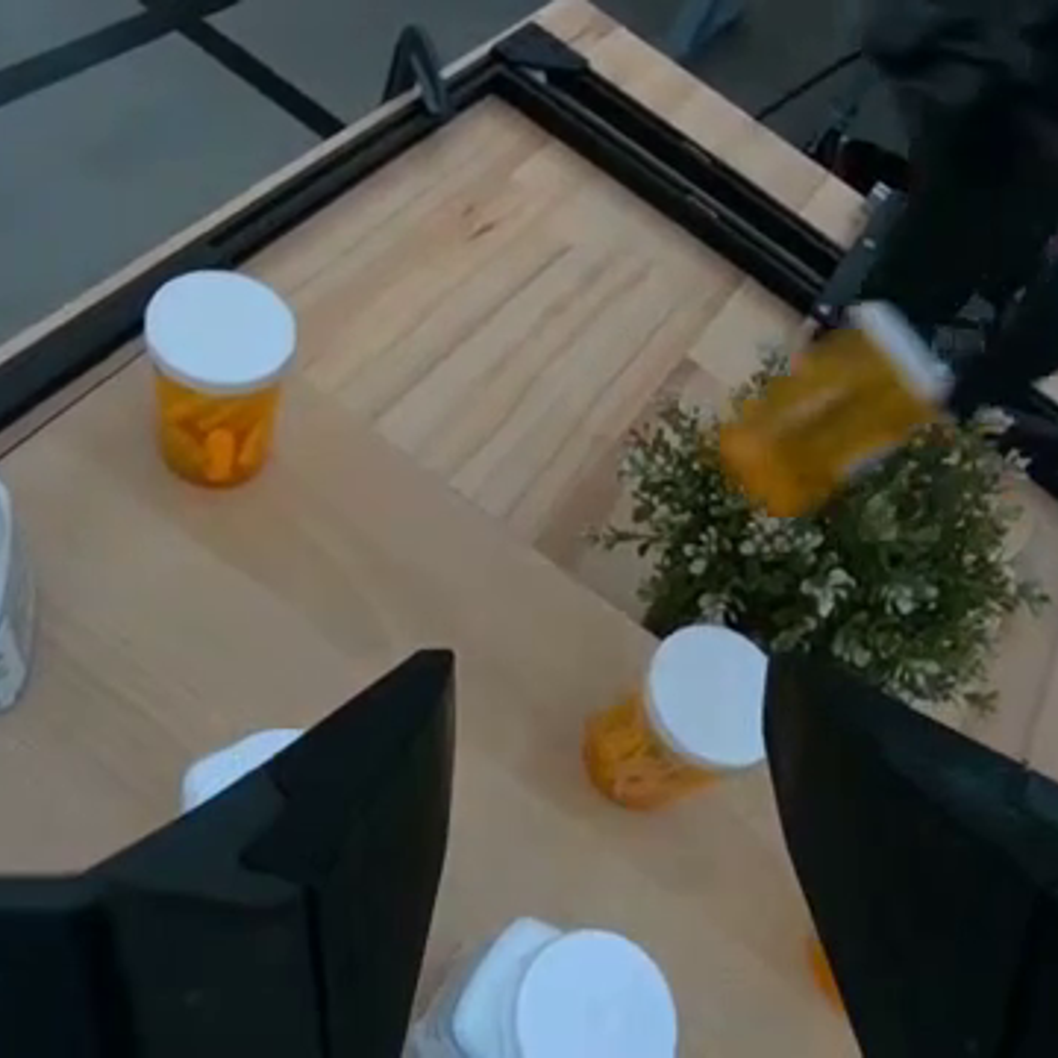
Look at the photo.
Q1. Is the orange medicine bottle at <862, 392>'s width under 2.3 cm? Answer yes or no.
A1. No

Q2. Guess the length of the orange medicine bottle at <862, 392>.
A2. Approximately 7.2 cm

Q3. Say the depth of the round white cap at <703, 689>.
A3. Approximately 28.8 cm

